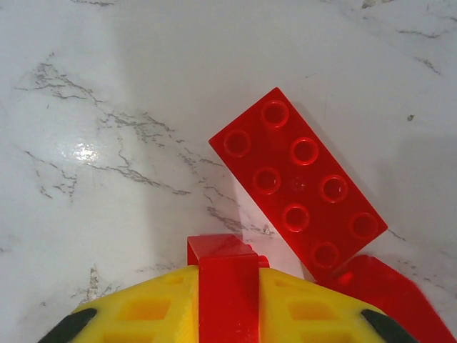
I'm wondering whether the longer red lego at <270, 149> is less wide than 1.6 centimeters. No
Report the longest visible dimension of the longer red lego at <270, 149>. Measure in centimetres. 6.1
